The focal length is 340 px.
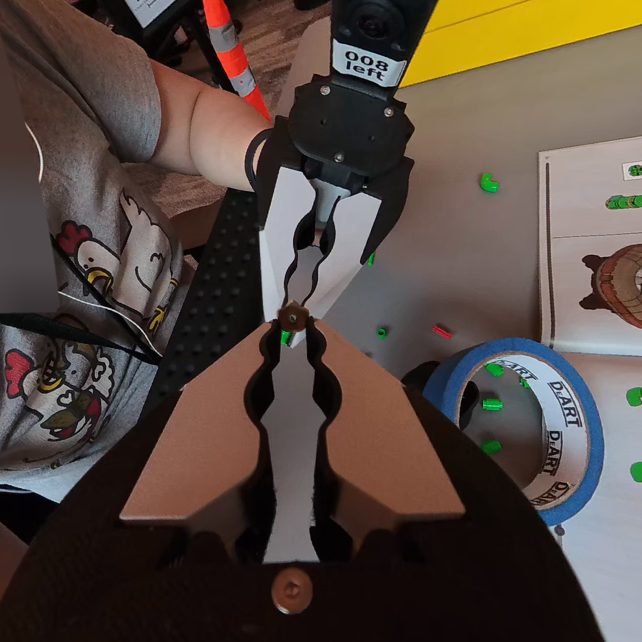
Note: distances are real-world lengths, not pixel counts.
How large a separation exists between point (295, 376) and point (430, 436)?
0.738 feet

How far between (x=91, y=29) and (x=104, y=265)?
22.4 centimetres

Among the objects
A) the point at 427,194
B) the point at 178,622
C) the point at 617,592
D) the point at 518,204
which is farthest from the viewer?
the point at 427,194

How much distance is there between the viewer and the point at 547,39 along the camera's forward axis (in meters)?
0.388

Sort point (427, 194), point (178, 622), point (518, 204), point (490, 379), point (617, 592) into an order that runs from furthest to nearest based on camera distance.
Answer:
1. point (427, 194)
2. point (518, 204)
3. point (490, 379)
4. point (617, 592)
5. point (178, 622)

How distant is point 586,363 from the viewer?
0.233m

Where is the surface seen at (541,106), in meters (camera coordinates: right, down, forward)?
(0.207, -0.200, 0.363)

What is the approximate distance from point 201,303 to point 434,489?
32.5cm

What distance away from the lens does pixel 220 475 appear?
67mm

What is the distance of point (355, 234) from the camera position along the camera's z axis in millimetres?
210

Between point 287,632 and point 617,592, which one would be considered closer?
point 287,632

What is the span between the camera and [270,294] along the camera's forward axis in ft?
0.664

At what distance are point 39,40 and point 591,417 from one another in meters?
0.497

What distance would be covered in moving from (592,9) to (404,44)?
32.3 centimetres

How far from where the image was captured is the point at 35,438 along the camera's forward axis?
27.1 centimetres

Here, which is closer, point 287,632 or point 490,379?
point 287,632

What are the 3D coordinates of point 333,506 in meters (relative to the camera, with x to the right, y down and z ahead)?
(0.003, 0.040, 0.069)

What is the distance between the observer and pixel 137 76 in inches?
14.29

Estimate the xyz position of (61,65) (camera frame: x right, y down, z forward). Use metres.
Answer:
(-0.236, -0.228, 0.317)

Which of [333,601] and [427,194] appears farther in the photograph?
[427,194]

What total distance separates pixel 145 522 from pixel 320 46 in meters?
0.693

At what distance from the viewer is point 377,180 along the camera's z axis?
0.218 metres

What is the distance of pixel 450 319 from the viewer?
281 mm
